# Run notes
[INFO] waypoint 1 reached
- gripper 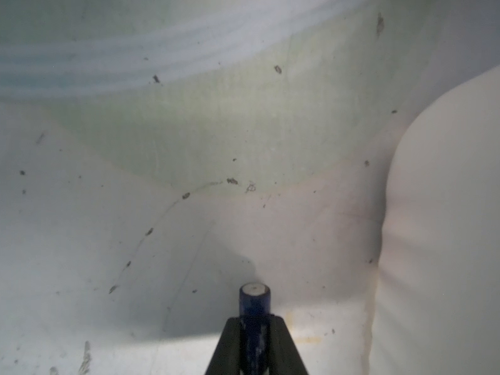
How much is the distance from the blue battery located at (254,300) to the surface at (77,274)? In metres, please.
0.079
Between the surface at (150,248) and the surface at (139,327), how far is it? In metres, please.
0.037
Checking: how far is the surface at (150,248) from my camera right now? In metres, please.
0.093
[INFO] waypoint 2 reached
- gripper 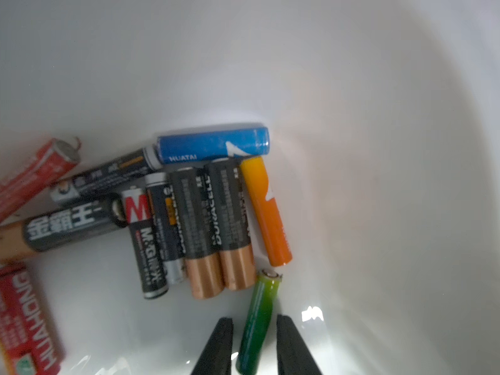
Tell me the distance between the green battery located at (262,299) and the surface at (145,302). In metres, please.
0.049
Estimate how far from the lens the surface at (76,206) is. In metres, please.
0.081
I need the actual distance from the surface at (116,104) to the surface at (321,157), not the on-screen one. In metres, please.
0.084
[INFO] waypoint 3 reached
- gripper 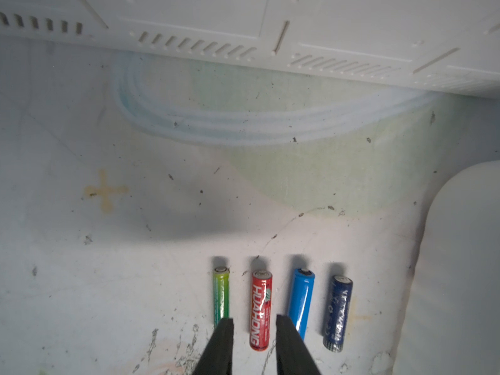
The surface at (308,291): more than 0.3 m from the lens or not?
no
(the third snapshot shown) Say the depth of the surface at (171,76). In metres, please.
0.124
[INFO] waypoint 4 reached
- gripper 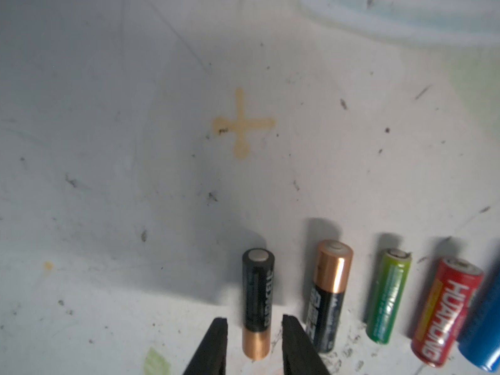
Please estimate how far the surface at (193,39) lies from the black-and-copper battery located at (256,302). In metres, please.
0.098
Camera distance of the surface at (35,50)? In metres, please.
0.081
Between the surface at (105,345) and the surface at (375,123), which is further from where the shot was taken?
surface at (105,345)
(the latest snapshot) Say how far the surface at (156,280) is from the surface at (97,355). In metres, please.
0.064
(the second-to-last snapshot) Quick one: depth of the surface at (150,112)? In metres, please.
0.125
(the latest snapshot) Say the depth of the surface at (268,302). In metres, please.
0.089
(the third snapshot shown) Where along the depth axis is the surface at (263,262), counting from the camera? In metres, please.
0.140
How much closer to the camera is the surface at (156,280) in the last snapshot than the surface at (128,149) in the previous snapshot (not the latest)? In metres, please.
0.024
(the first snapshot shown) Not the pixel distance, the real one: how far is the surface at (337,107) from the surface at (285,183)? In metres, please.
0.038
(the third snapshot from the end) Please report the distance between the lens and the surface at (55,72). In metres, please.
0.083
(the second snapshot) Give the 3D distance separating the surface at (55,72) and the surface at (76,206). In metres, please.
0.048
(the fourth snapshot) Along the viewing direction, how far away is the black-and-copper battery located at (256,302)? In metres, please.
0.087
